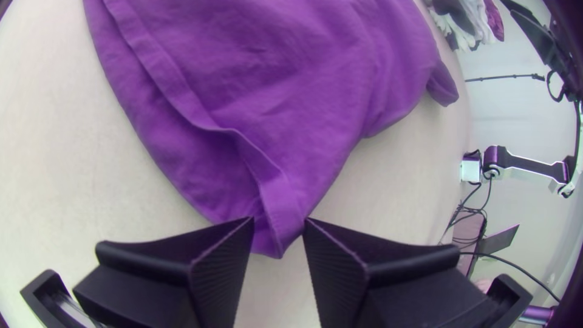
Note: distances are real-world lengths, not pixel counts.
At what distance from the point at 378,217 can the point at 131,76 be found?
249 mm

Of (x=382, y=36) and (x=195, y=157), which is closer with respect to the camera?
(x=195, y=157)

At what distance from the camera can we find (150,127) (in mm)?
103

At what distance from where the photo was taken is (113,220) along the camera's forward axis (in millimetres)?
97

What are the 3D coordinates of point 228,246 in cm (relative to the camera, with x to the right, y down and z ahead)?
(-1.6, 2.7, 6.6)

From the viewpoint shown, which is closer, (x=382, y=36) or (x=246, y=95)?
(x=246, y=95)

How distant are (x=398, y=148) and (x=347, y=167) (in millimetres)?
93

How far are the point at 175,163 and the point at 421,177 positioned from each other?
30.2cm

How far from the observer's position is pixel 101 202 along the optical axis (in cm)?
9.3

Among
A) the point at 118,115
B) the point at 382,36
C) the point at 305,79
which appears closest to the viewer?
the point at 118,115

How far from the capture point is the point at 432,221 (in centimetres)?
29.3

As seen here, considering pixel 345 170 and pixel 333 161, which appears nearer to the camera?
pixel 333 161

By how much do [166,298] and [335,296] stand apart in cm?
5.1

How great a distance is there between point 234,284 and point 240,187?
0.06m

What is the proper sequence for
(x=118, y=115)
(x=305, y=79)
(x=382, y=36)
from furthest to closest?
(x=382, y=36) → (x=305, y=79) → (x=118, y=115)

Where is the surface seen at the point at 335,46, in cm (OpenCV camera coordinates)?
(4.2, -8.7, 12.8)

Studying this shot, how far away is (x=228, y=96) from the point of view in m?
0.12

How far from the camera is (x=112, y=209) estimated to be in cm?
9.7

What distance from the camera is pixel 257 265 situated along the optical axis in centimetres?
14.2

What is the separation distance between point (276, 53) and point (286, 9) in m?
0.04

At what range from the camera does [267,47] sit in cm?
11.8

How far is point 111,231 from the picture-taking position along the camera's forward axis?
9.6 cm

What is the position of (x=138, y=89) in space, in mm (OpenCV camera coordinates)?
(-82, -46, 97)
